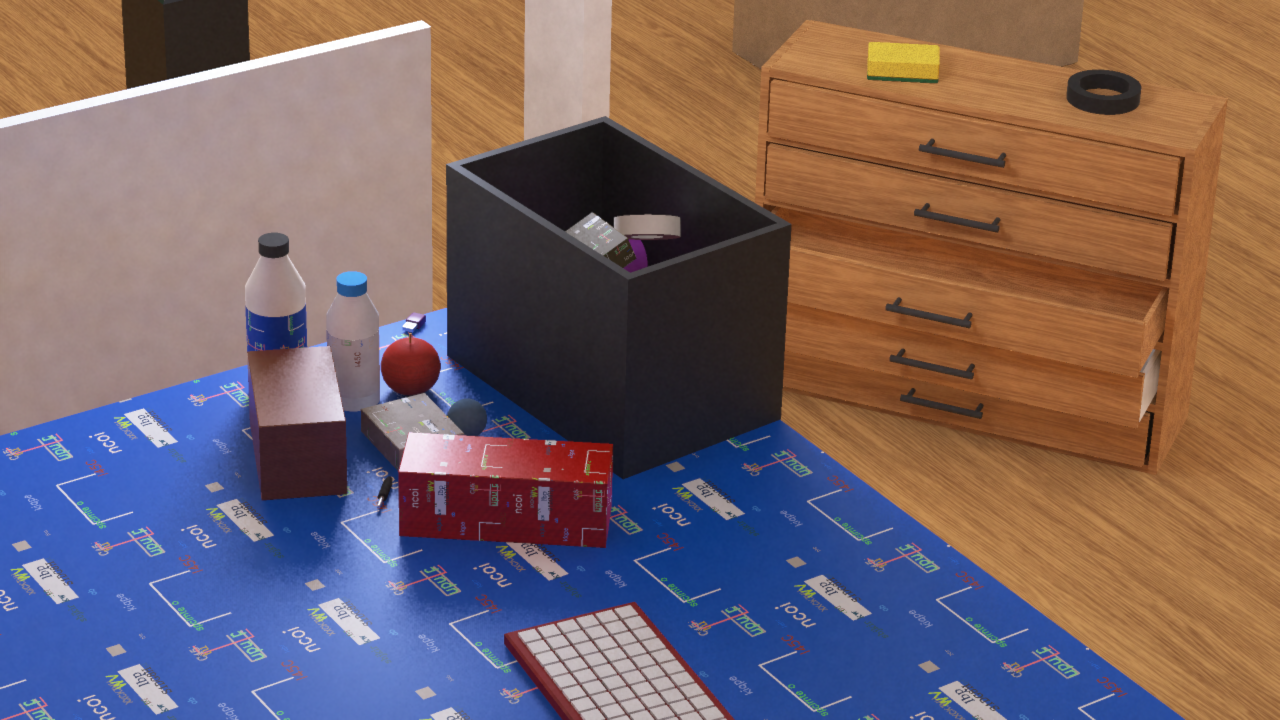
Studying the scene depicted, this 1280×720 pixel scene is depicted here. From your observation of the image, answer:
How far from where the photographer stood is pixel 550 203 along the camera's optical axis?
3333mm

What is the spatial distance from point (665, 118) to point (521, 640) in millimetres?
3216

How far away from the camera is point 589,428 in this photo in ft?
10.374

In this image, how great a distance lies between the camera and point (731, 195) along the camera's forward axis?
10.470 feet

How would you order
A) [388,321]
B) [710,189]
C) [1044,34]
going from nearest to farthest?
[710,189] → [388,321] → [1044,34]

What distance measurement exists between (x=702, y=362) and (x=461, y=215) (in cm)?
29.8

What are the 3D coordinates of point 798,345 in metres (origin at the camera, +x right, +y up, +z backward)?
(0.244, 0.022, -4.982)

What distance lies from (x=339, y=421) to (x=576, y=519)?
24.7 centimetres

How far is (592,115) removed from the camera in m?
4.820

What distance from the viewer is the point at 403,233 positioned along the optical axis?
3.790 meters

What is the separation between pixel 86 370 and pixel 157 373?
0.091 metres

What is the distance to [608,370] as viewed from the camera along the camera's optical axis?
3.104 m

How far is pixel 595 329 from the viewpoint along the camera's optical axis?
10.177 feet

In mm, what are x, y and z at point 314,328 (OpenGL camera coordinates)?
(-380, 37, -3775)

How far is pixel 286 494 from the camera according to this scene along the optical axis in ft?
10.138

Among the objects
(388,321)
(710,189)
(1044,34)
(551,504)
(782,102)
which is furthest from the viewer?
(1044,34)

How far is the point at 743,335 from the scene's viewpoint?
3162mm

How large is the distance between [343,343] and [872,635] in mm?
637

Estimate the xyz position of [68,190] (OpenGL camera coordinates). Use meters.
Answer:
(-0.620, 0.184, -3.504)

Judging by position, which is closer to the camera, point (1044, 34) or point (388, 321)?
point (388, 321)

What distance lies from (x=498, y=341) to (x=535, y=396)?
0.072 m

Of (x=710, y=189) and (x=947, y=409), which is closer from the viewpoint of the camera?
(x=710, y=189)

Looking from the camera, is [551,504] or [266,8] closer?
[551,504]
